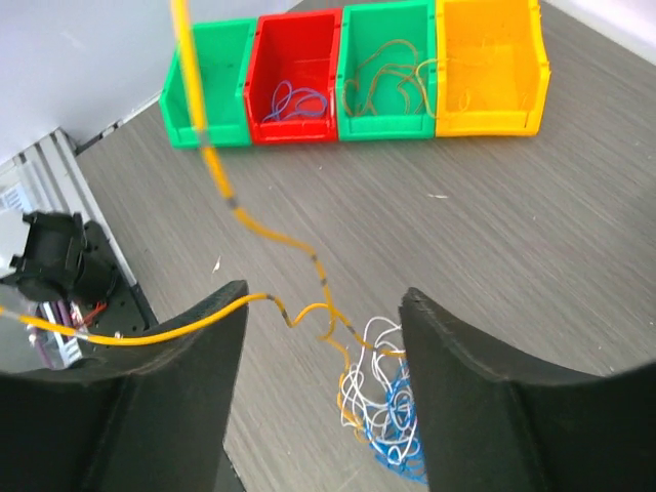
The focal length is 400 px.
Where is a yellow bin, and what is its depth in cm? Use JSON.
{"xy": [493, 64], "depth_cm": 55.0}
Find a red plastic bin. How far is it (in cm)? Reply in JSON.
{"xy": [297, 45], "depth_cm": 58.5}
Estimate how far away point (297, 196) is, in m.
0.53
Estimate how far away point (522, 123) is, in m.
0.47
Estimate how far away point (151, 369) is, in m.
0.07
